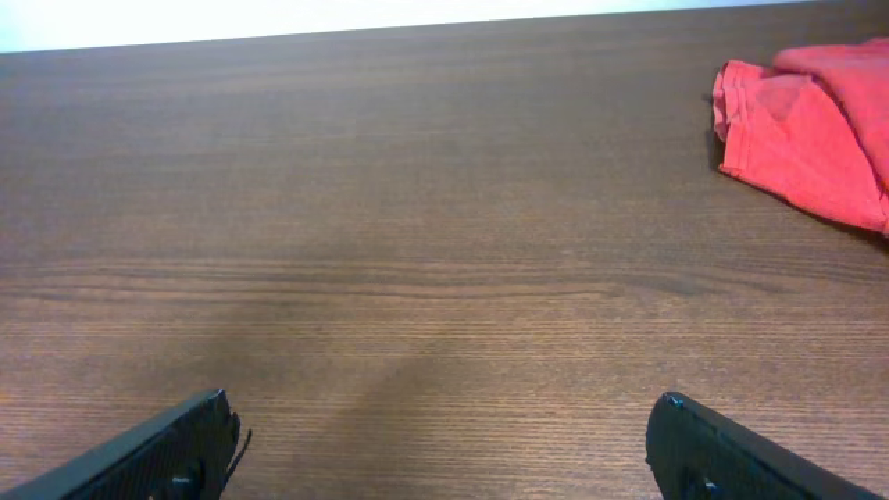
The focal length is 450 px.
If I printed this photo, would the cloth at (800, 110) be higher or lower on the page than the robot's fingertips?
In the photo, the cloth at (800, 110) appears higher than the robot's fingertips.
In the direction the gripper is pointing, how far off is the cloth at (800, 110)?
Depth-wise, along the approach, the cloth at (800, 110) lies in front of the fingers by 28.1 centimeters.
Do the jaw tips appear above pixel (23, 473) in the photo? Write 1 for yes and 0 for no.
1.
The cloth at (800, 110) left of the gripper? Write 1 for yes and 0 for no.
0
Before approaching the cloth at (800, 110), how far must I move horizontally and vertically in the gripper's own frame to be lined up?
The sideways and vertical offset from the gripper's axis to the cloth at (800, 110) is 27.1 centimeters right and 2.6 centimeters up.
